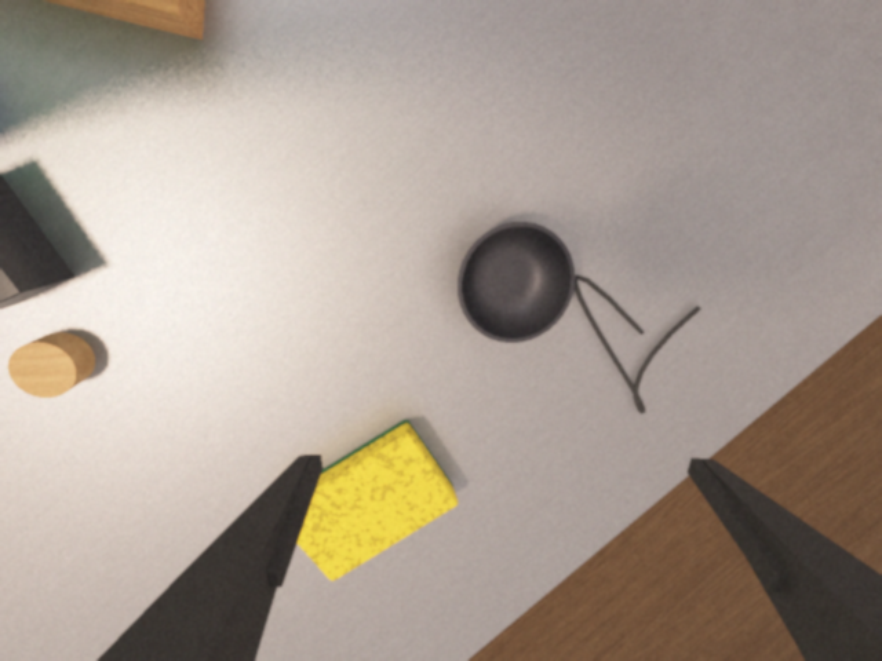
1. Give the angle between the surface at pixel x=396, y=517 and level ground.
0°
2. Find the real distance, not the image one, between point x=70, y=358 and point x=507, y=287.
28 cm
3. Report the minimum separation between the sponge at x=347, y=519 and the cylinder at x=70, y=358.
15 cm
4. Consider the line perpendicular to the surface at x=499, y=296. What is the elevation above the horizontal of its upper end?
90°
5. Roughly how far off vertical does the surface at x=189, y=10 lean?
0°
